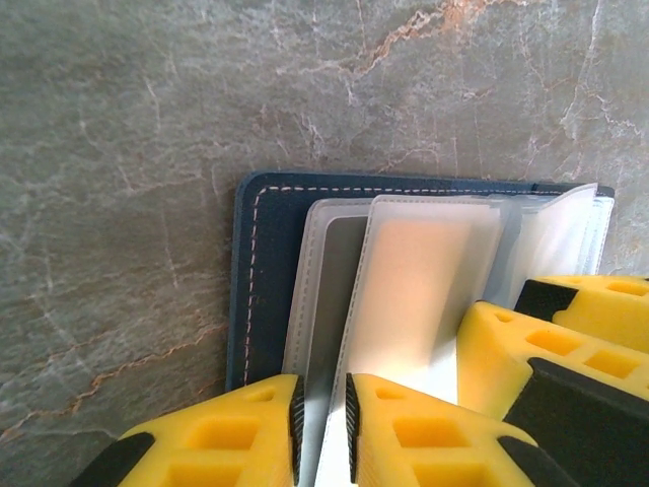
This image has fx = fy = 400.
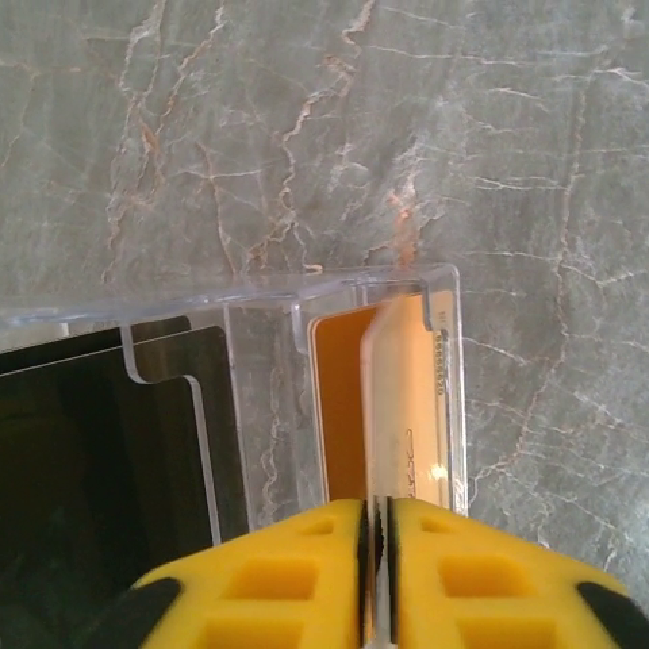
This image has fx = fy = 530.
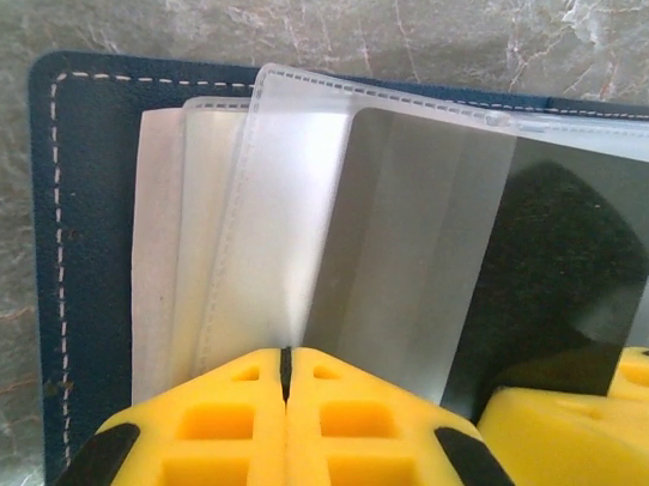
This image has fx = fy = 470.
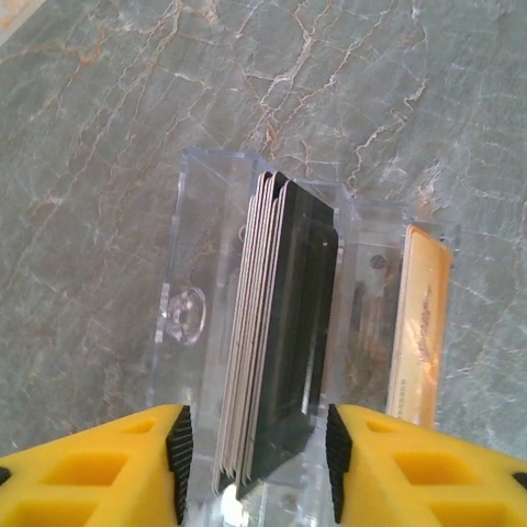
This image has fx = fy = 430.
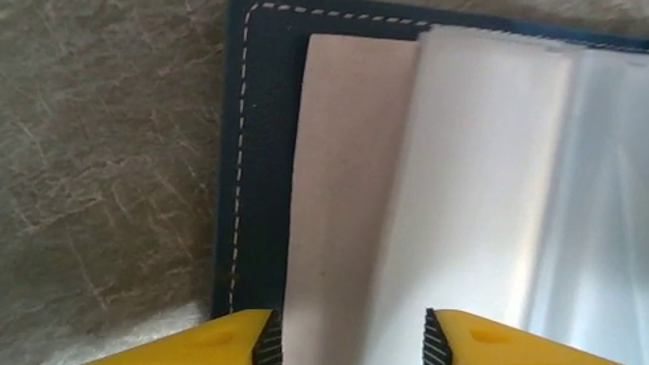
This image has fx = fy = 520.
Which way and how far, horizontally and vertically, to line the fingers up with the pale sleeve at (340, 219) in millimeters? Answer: 2 left, then 12 up
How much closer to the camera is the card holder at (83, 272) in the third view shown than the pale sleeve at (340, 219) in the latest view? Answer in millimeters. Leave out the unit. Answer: 28
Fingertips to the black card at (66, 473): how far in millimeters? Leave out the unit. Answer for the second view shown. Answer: 54
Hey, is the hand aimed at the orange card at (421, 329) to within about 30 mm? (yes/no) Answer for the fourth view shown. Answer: No
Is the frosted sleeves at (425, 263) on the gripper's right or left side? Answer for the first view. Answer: right
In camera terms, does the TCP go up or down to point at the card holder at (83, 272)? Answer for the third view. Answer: up
